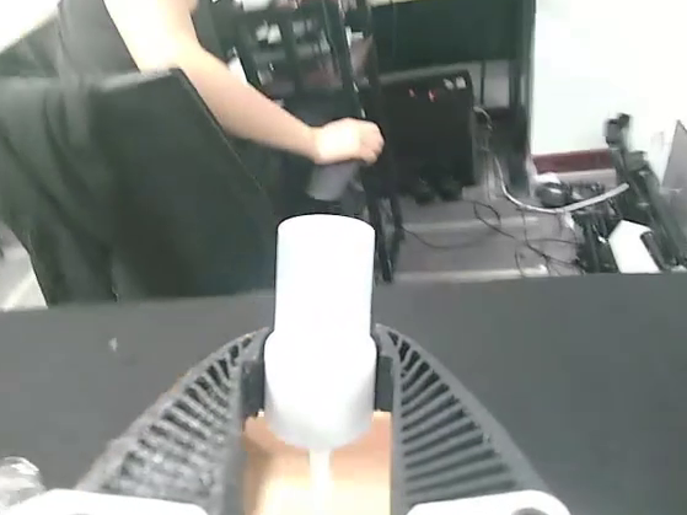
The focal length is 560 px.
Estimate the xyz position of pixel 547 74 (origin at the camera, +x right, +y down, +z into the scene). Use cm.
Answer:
(58.1, -52.2, 158.3)

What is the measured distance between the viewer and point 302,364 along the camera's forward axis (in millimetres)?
119

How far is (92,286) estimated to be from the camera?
76.9 cm

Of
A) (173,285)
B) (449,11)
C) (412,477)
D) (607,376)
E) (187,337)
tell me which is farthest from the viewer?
(449,11)

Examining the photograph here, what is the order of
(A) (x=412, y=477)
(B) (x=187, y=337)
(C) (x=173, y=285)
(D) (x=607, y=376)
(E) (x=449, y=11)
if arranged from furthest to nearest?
1. (E) (x=449, y=11)
2. (C) (x=173, y=285)
3. (B) (x=187, y=337)
4. (D) (x=607, y=376)
5. (A) (x=412, y=477)

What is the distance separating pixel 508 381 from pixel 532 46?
4.529ft

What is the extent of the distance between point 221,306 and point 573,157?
1433 mm

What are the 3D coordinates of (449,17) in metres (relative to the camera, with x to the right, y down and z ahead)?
(0.297, -0.674, 1.560)

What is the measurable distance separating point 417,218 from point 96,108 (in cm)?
117.3

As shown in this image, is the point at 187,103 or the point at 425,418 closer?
the point at 425,418

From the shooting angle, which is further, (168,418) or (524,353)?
(524,353)

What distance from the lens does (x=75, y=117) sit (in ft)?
2.065

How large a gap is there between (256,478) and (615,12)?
56.27 inches

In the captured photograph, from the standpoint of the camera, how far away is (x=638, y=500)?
1.137 feet

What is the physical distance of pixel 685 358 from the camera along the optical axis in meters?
0.408

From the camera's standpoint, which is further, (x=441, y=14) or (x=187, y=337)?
(x=441, y=14)

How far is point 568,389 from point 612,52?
52.31 inches

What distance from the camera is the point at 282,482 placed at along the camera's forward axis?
411 millimetres

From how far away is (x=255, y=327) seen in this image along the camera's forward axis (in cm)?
53.1

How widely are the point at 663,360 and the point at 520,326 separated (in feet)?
0.339

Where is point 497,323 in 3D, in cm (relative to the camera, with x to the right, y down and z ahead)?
(12.9, 5.6, 46.8)

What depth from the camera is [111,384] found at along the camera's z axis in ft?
1.704

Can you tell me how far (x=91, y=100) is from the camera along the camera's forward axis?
624 mm
